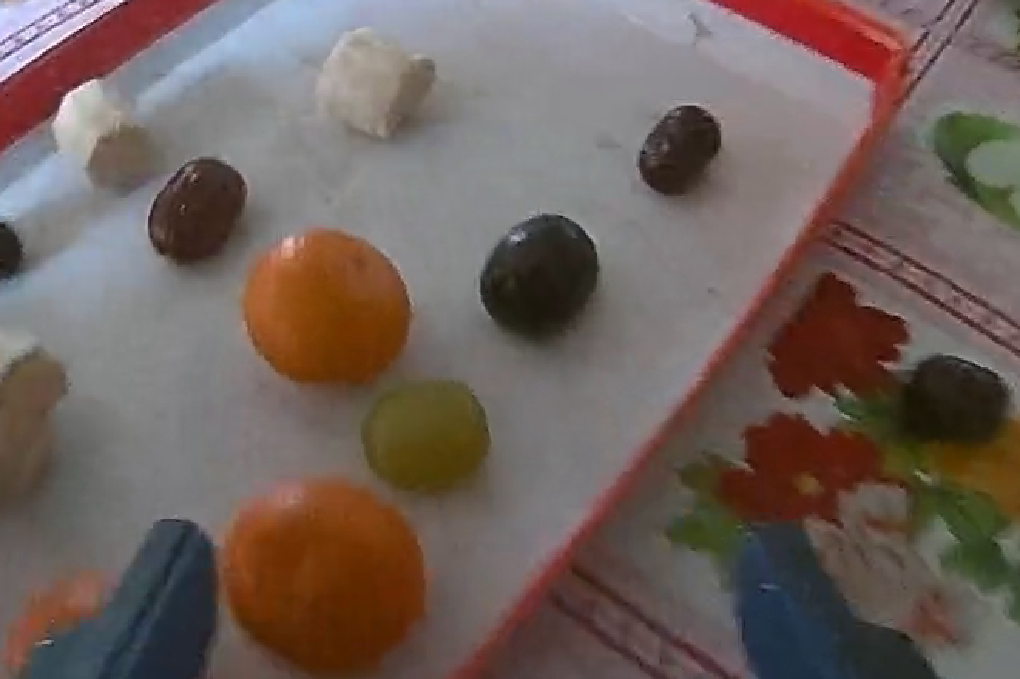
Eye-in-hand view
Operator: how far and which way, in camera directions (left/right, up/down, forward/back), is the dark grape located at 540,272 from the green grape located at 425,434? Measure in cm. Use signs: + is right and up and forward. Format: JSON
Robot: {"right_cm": 2.4, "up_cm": 3.2, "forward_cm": 2.0}
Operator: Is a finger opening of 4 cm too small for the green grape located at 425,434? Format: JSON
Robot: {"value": false}
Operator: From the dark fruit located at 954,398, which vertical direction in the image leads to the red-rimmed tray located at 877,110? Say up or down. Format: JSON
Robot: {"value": "up"}
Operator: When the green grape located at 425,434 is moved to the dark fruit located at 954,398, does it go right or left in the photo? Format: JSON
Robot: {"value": "right"}
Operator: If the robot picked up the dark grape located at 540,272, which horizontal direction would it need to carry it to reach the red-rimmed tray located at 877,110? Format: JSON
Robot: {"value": "right"}
